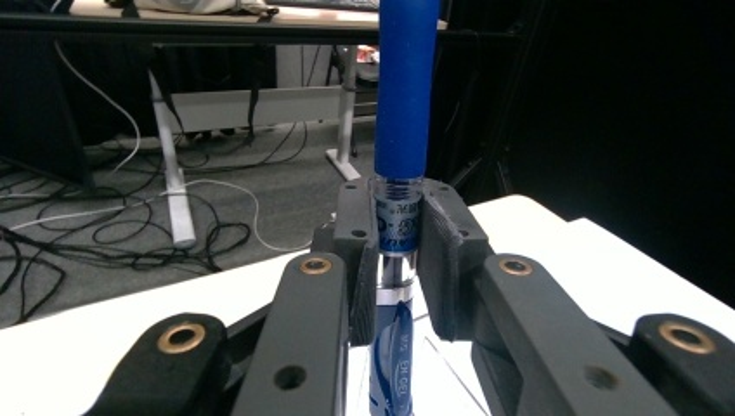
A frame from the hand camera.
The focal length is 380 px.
(1) Can you tell how far pixel (293, 158) is from the camera?
Solution: About 72.5 in.
(2) Do you have the pen in sight? Return a boolean.
Solution: True
